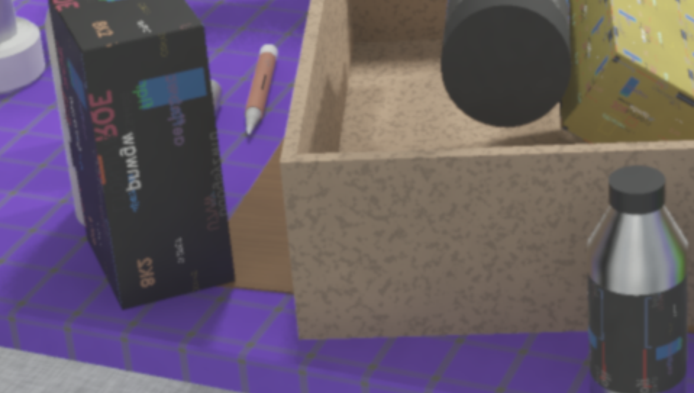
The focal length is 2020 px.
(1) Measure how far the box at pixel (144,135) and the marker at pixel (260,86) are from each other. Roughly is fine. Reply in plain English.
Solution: That's roughly 0.3 m.
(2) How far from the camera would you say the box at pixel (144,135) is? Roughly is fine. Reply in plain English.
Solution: Approximately 1.2 m.
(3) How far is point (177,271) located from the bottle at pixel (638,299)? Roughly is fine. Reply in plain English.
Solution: About 0.3 m, straight-line.
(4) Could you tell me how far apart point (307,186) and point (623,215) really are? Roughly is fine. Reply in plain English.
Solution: roughly 0.2 m
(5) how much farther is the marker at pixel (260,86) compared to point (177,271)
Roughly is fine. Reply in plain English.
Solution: I'd say 0.2 m.
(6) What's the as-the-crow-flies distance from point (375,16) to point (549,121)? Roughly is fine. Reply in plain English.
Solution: Somewhere around 0.2 m.
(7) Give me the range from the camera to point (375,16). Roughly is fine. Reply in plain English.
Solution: 1.5 m.
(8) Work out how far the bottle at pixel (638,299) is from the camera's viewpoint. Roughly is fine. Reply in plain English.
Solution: 1.1 m, roughly.
